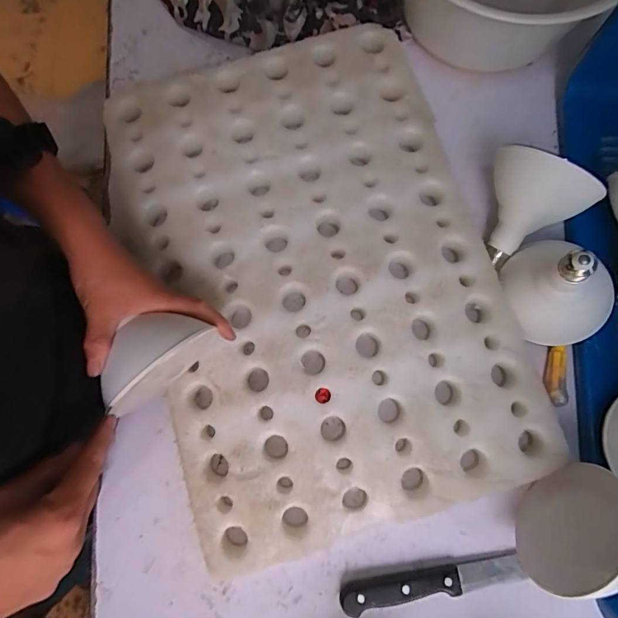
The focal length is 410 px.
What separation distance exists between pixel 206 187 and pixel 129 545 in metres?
0.390

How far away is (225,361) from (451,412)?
0.773 feet

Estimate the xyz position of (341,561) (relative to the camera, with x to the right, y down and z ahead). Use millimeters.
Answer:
(32, 254, 422)

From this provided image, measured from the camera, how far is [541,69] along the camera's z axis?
50.2 centimetres

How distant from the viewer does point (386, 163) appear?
1.563 feet

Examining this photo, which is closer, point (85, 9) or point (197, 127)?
point (197, 127)

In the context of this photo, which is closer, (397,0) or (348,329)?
(348,329)

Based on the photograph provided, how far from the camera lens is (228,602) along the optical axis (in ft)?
1.379

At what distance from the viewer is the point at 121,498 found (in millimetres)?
443

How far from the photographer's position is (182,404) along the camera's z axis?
42.9 centimetres

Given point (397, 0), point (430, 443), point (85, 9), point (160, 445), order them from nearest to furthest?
point (430, 443) < point (160, 445) < point (397, 0) < point (85, 9)

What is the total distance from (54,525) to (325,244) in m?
0.333

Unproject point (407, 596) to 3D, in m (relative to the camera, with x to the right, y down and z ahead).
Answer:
(0.094, 0.277, 0.403)

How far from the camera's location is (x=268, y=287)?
17.57 inches

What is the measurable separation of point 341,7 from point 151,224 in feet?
1.152

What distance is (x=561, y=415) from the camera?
426mm

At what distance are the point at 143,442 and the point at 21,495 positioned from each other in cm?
20.1

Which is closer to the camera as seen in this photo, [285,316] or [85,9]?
[285,316]

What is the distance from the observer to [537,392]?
16.60 inches

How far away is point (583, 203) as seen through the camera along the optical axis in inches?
15.92

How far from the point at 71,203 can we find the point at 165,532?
335mm

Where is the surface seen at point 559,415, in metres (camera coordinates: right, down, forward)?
(0.258, 0.110, 0.426)

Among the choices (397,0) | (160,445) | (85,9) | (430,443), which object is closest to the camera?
(430,443)
